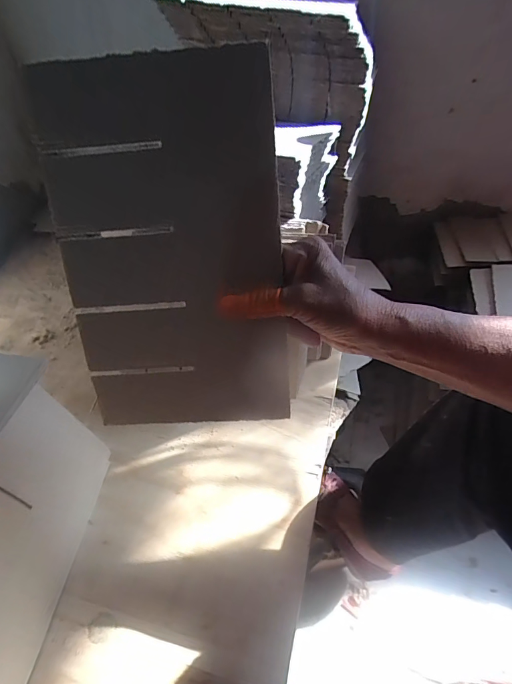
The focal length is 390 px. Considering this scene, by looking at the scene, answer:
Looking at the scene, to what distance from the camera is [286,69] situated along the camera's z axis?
554 millimetres

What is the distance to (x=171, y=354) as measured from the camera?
12.92 inches

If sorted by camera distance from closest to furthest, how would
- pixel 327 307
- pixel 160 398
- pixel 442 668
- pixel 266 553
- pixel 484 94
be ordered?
pixel 327 307 → pixel 160 398 → pixel 266 553 → pixel 442 668 → pixel 484 94

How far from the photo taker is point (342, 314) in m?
0.273

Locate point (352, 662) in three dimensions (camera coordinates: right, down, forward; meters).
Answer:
(0.148, 0.491, 0.593)

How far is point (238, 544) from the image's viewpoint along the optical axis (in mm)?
408

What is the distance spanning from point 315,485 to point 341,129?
19.41 inches

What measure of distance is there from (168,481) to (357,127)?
563 millimetres

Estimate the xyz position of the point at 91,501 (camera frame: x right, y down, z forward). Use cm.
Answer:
(-19.1, 18.5, 44.8)

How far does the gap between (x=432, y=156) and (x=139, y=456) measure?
770 mm

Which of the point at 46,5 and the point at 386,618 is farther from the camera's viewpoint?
the point at 46,5

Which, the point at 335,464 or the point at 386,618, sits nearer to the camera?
the point at 386,618

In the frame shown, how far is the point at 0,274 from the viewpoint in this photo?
787 mm

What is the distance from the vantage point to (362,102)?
555 millimetres

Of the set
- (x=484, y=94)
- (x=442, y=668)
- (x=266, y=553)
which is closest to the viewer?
(x=266, y=553)

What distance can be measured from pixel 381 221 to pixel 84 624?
0.877m

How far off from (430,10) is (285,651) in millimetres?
1021

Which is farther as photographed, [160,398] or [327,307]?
[160,398]

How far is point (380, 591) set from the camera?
2.110 ft

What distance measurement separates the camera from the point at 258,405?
1.120 ft

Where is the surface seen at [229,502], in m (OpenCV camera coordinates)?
(-0.030, 0.184, 0.442)

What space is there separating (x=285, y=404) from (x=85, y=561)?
281 mm

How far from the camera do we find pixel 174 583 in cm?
38.9
